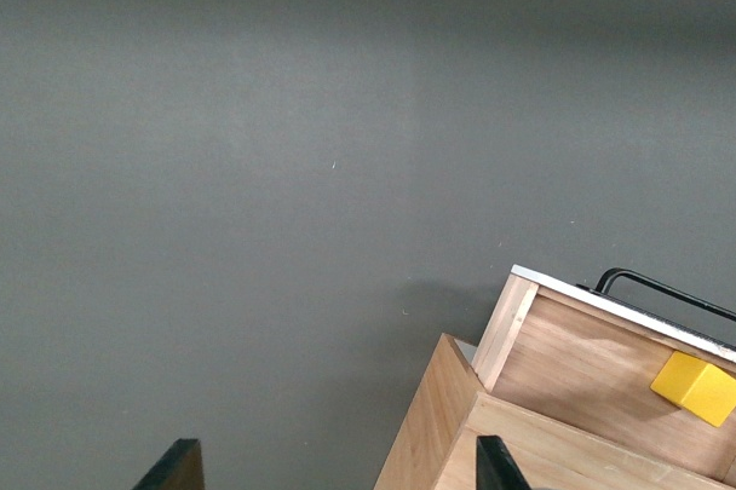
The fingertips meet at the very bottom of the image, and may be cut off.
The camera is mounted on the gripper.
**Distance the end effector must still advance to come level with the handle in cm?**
28.9

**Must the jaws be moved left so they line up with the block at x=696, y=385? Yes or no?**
no

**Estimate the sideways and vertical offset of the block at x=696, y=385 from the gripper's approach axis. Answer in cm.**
31.2 right and 4.9 down

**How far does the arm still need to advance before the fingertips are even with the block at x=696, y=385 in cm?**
26.4

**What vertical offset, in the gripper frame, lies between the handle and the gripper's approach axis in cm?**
3.9 up

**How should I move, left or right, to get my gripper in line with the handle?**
right

